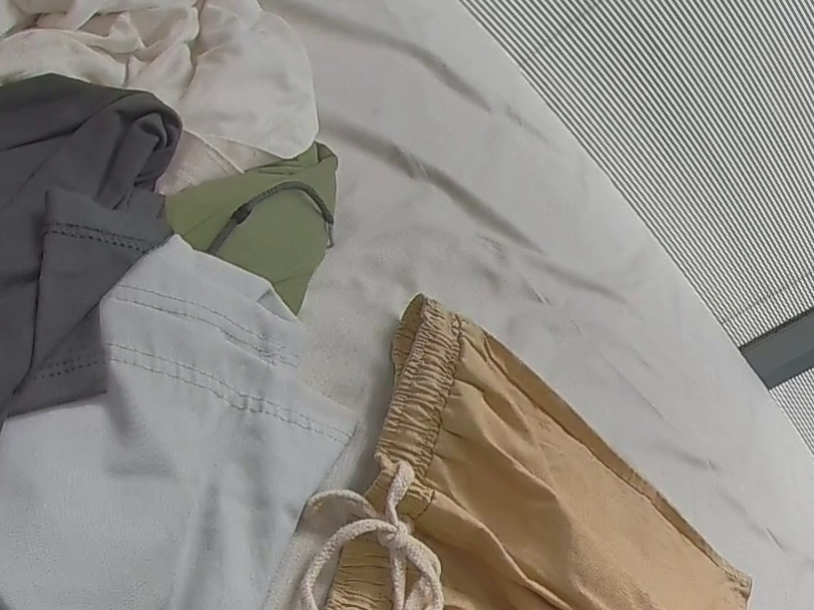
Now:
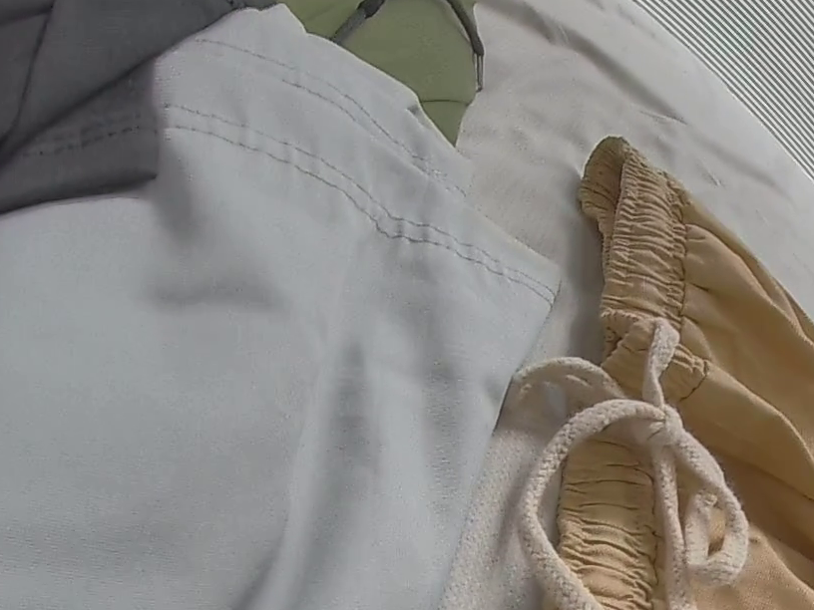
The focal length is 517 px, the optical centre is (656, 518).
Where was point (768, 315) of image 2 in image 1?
[497, 453]
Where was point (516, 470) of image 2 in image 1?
[305, 558]
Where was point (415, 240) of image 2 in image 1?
[254, 410]
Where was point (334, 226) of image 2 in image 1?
[203, 415]
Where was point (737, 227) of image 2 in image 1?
[548, 344]
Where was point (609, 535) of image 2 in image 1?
[359, 601]
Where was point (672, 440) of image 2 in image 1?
[401, 544]
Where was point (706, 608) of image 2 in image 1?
out of view
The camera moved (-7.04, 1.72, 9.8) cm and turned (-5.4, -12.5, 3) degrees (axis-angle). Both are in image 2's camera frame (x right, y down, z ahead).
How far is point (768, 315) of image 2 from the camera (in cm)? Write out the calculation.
Match in image 1: (497, 453)
Lens distortion: too large to triangulate
Depth by eye ≈ 18.4 cm
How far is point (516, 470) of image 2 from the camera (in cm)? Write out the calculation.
Match in image 1: (305, 558)
Lens distortion: too large to triangulate
Depth by eye ≈ 13.3 cm
